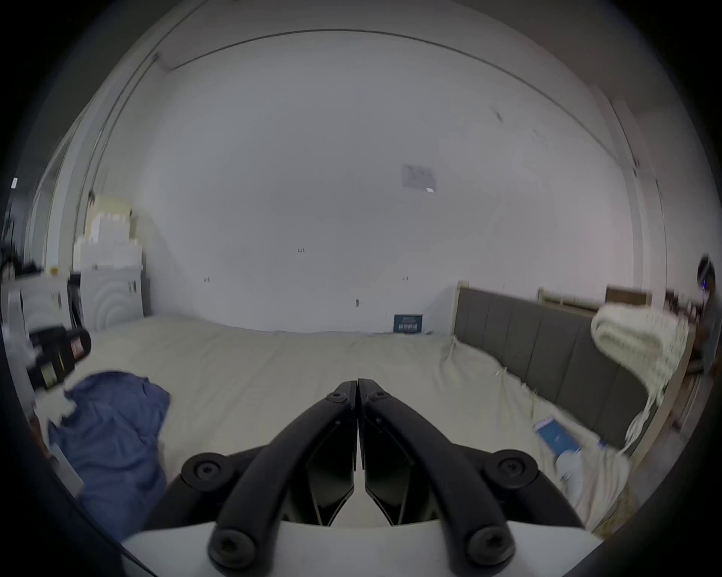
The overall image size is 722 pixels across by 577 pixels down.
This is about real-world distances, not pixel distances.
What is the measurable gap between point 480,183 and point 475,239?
41.4 cm

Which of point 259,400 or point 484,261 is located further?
point 484,261

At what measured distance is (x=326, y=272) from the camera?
1187 millimetres

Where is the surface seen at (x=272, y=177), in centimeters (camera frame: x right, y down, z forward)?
(-52.5, -65.5, 107.9)

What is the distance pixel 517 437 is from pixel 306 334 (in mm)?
977

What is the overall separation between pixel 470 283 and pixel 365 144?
1.107 metres

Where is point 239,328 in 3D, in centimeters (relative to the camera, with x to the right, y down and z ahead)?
(-71.9, 23.4, 112.1)

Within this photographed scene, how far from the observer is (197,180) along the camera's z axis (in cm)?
100.7

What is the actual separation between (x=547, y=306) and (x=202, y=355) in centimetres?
129.0

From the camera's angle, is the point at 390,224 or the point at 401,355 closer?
the point at 401,355

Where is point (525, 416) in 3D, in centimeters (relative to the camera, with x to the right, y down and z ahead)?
(39.6, 30.9, 35.4)

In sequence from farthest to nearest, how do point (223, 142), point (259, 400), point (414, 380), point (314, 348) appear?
point (223, 142), point (314, 348), point (414, 380), point (259, 400)

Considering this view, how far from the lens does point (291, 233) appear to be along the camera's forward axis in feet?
3.734

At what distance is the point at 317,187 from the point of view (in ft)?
3.675

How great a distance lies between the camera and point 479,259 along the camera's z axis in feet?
4.197

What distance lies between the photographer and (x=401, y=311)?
126.2cm

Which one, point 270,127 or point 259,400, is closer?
point 259,400

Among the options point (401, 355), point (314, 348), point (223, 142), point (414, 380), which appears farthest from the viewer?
point (223, 142)

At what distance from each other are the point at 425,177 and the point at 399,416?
1.388 meters

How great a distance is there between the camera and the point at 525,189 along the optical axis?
1.245m

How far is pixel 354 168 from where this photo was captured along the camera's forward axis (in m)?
1.129

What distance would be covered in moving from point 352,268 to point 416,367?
2.258 ft

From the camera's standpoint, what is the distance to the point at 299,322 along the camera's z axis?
1.198 meters
